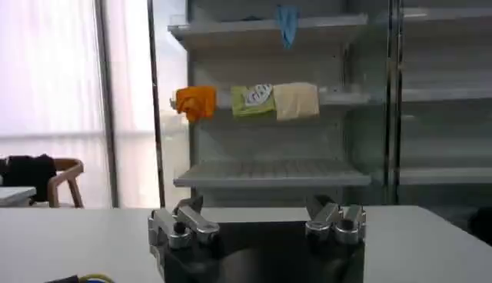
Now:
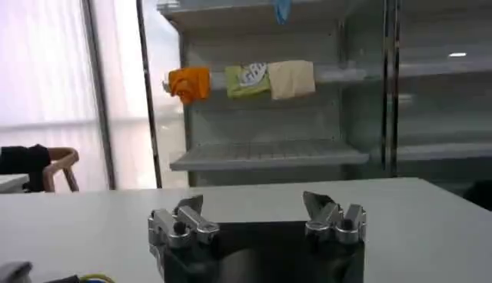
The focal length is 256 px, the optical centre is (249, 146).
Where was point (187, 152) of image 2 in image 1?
[191, 168]
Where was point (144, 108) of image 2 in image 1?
[151, 122]
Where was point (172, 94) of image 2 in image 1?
[179, 112]
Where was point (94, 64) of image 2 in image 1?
[104, 78]
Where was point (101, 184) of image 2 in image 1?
[104, 195]
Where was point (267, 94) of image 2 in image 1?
[272, 115]
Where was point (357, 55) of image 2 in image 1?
[361, 80]
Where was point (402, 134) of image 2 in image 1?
[404, 158]
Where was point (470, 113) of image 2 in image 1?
[472, 138]
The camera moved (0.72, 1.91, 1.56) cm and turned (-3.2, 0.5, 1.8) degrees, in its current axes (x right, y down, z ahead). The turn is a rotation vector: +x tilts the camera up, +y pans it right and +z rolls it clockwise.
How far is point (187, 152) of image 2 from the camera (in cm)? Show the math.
In image 1: (191, 168)
Lens distortion: small
Without the rotation = (191, 168) rotated by (3.2, -0.5, -1.8) degrees = (189, 156)
Shift in y = 156 - 152 = 4 px, too small to triangulate
Depth by eye ≈ 141.1 cm
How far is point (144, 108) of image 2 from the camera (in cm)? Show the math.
In image 1: (151, 122)
Lens distortion: small
Without the rotation = (151, 122) rotated by (3.2, -0.5, -1.8) degrees = (147, 111)
Shift in x = 147 - 144 = 3 px, too small to triangulate
Depth by eye ≈ 179.5 cm
